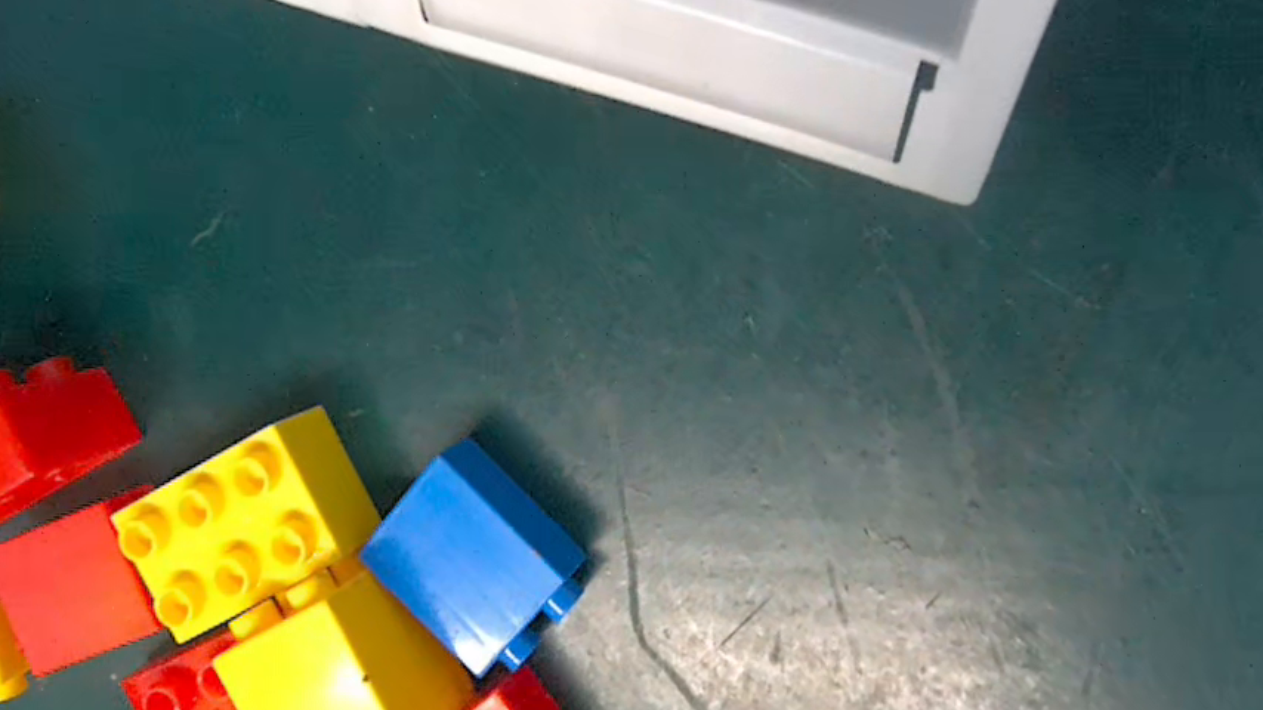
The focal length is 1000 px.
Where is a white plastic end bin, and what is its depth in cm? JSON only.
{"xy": [778, 21], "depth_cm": 16.8}
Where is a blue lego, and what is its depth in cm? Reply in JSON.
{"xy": [472, 558], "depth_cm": 22.2}
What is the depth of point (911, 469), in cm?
22.0
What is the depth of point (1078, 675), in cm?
22.2
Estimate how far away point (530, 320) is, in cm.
22.6
